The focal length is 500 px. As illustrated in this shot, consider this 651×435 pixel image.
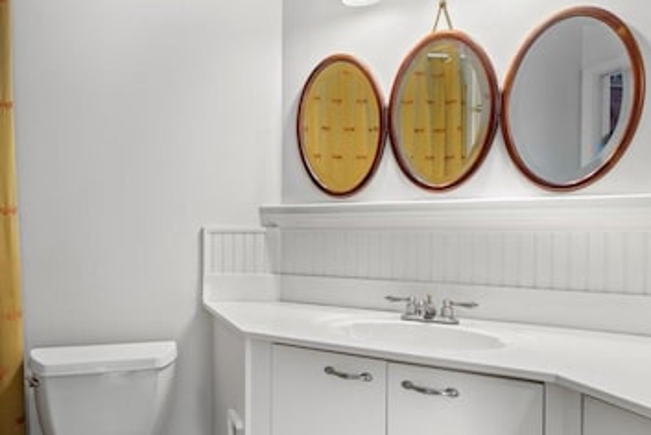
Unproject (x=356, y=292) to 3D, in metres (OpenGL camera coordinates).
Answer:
(0.10, -0.28, -1.93)

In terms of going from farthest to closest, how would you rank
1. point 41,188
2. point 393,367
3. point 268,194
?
point 268,194 → point 41,188 → point 393,367

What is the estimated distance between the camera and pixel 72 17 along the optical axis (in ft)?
5.69

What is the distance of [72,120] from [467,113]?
1403mm

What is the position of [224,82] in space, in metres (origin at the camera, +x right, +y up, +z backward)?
(-0.41, 0.53, -1.95)

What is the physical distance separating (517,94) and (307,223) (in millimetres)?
809

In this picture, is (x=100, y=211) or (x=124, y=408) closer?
(x=124, y=408)

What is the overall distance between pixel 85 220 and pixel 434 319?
128cm

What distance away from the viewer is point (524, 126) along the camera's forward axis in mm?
1805

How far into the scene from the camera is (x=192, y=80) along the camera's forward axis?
74.7 inches

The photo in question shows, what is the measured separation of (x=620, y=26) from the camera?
1683 mm

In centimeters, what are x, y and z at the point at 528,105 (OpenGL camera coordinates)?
(62, 35, -181)

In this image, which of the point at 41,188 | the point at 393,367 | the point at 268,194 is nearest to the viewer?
the point at 393,367

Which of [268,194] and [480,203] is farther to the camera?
[268,194]

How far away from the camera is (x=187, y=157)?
1881 mm

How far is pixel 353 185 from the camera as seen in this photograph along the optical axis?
6.52 feet

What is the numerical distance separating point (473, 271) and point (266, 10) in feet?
4.14

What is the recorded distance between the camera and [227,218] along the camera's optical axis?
6.40ft

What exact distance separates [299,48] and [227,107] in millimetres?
372

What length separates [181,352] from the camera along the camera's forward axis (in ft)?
6.02

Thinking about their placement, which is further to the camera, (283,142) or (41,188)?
(283,142)

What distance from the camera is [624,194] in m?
1.68

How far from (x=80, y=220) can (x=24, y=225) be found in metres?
0.20
